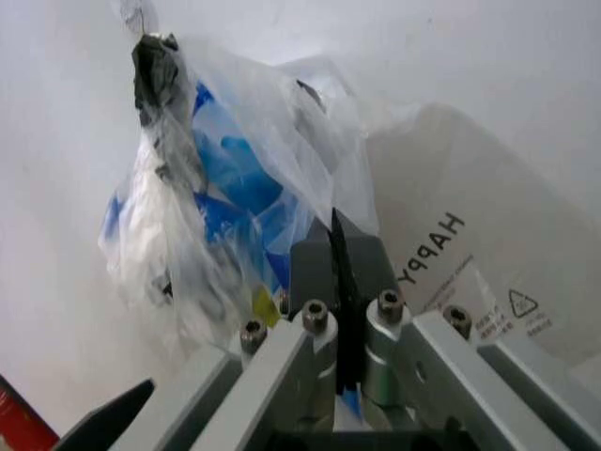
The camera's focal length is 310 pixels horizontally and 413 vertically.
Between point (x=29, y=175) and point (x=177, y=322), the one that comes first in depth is point (x=177, y=322).
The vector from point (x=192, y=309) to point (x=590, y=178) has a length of 15 inches.
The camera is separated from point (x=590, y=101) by 10 inches.
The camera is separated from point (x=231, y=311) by 12 inches.
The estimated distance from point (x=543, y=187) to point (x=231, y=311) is 12 inches.
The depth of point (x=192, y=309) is 12 inches.
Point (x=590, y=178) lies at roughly 11 inches from the camera.
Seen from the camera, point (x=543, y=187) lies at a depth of 11 inches.
